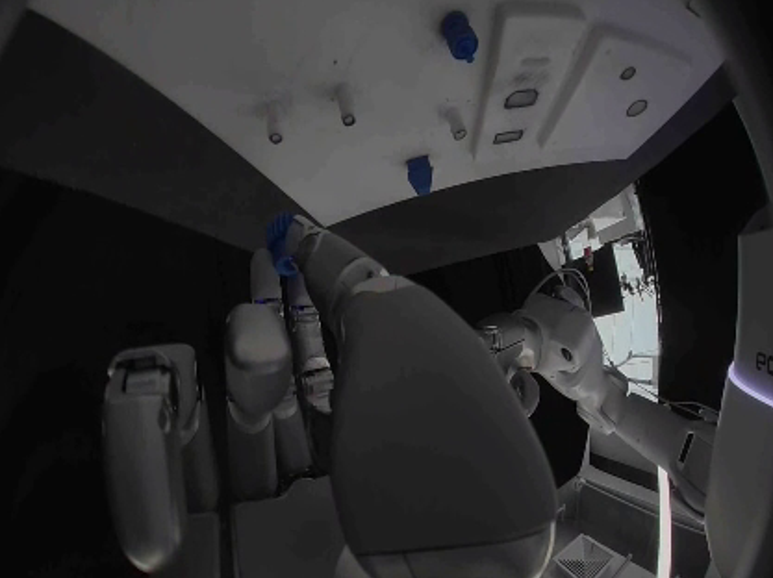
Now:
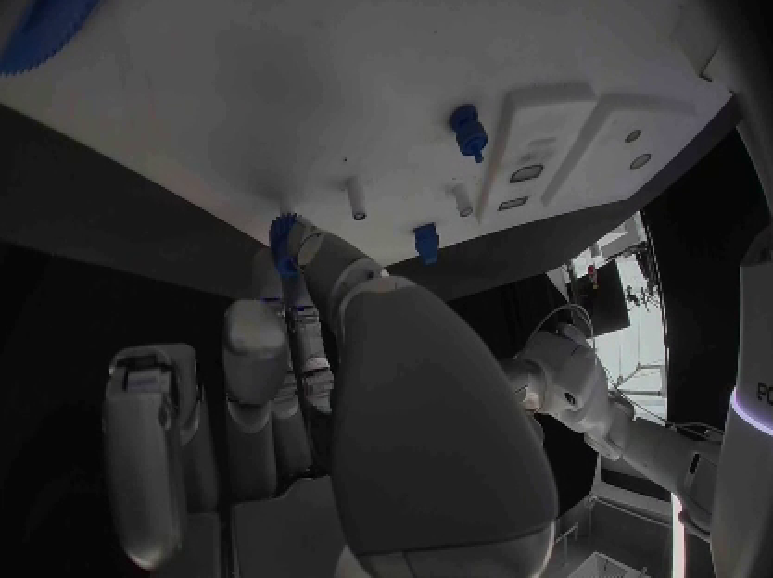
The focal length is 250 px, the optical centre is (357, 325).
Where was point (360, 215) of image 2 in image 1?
[350, 120]
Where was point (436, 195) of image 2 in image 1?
[429, 117]
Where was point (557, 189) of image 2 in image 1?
[553, 127]
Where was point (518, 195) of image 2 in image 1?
[513, 126]
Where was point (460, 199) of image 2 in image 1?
[454, 121]
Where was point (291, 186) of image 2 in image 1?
[281, 90]
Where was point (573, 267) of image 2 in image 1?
[569, 249]
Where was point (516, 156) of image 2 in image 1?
[509, 75]
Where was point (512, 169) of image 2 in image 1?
[506, 91]
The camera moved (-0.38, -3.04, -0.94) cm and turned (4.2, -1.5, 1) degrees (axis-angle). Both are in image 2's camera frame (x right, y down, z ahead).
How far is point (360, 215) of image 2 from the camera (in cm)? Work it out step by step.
Same point in image 1: (350, 120)
Lens distortion: too large to triangulate
Estimated depth: about 13.0 cm
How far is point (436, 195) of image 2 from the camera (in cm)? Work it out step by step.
Same point in image 1: (429, 117)
Lens distortion: too large to triangulate
Estimated depth: about 16.0 cm
